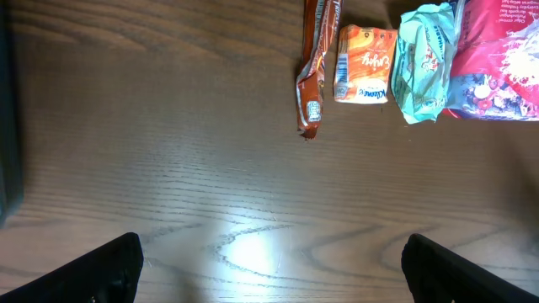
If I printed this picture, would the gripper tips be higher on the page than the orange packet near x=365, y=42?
No.

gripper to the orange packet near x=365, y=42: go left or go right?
Going by the photo, right.

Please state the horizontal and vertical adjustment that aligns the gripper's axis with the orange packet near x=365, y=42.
Shift 90mm right and 51mm up.

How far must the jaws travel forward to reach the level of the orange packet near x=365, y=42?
210mm along the approach axis.

